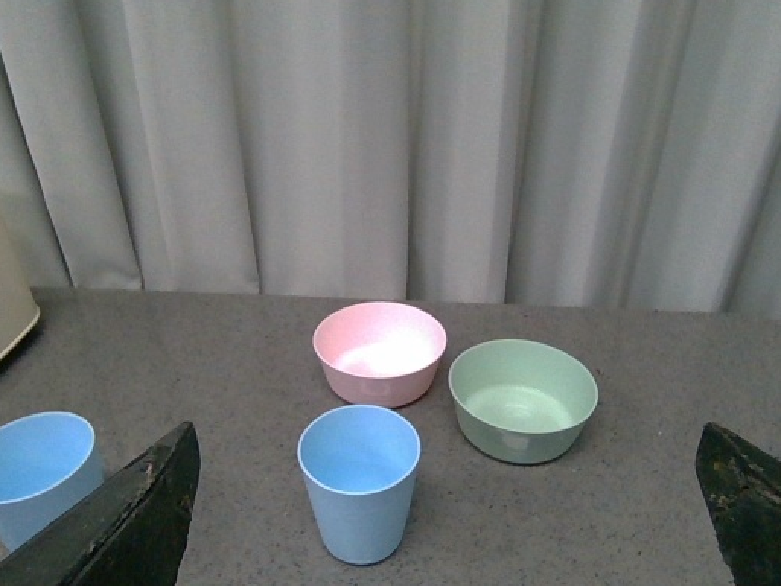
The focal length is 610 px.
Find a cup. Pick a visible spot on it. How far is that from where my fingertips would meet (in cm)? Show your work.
Where the fingertips would meet: at (433, 438), depth ~ 10.0 cm
Cup: at (360, 448), depth ~ 42.6 cm
Ahead = object depth - fingertip depth = 42.6 - 10.0 = 32.6 cm
Right of the fingertips ~ -2.6 cm
Down from the fingertips ~ 8.0 cm
Total distance = sqrt(ahead**2 + right**2 + down**2) = sqrt(32.6**2 + (-2.6)**2 + 8.0**2) = 33.7 cm
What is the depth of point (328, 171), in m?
0.62
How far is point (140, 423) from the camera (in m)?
0.52
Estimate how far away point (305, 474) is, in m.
0.36
